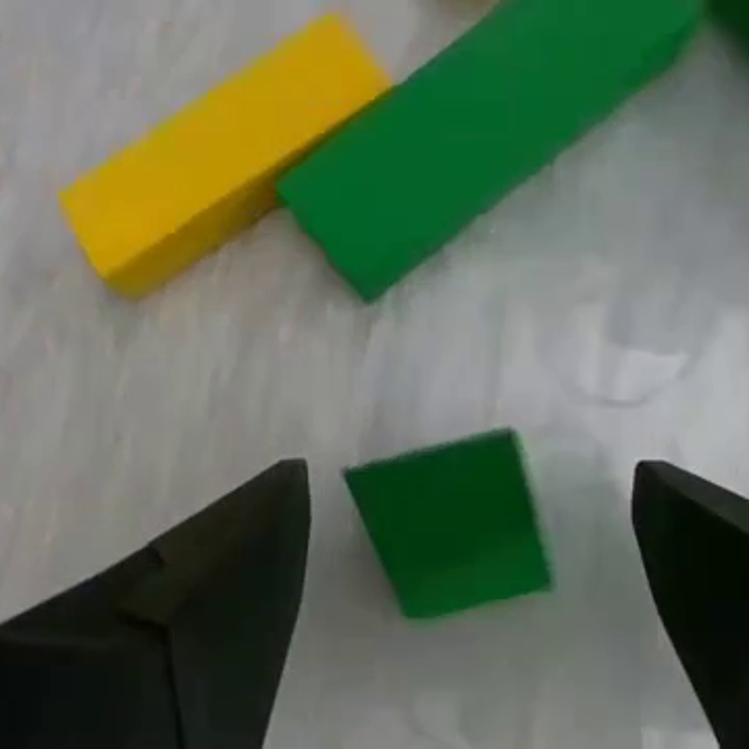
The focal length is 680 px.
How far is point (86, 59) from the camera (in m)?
0.176
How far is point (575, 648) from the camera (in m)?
0.131
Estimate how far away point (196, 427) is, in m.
0.152
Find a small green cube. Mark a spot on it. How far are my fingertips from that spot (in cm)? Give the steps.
Where the fingertips would meet: at (471, 490), depth ≈ 10.9 cm
Small green cube: at (450, 519), depth ≈ 11.6 cm
Forward = object depth - fingertip depth = 11.6 - 10.9 = 0.7 cm
Right of the fingertips ≈ -0.3 cm
Down from the fingertips ≈ 0.6 cm
Total distance = √(forward² + right² + down²) = √(0.7² + (-0.3)² + 0.6²) = 1.0 cm
